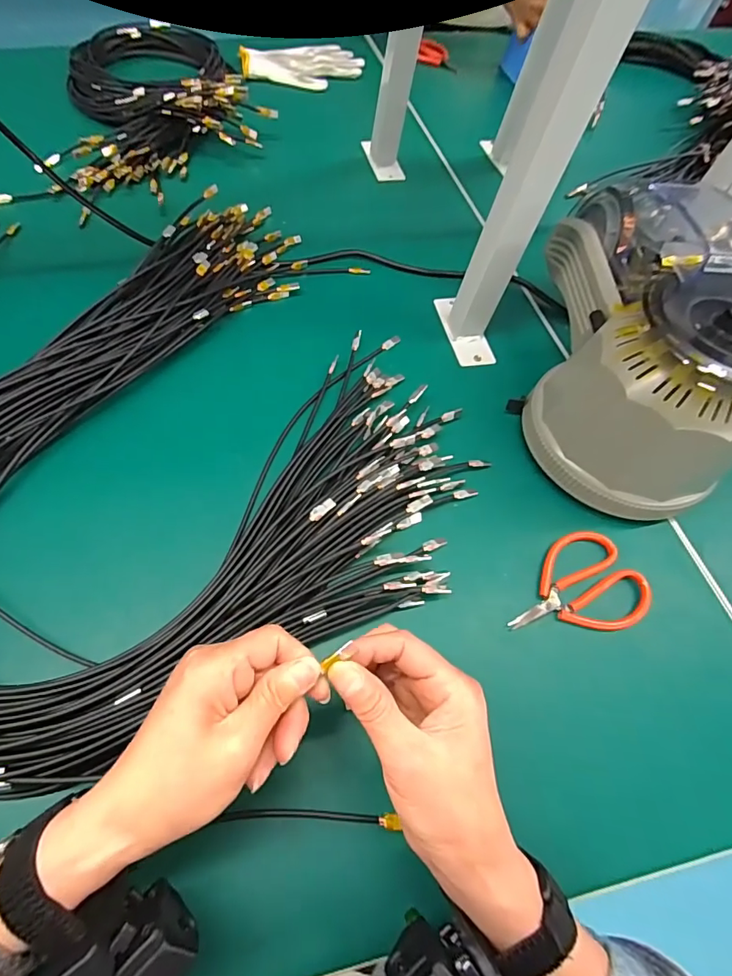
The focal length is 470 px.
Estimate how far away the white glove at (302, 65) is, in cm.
76.4
